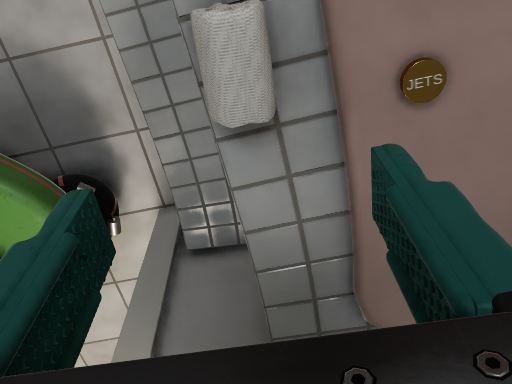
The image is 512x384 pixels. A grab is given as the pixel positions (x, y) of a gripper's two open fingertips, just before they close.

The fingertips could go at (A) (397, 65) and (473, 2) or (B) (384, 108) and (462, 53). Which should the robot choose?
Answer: B

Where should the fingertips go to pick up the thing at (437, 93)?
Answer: [[397, 108], [446, 48]]

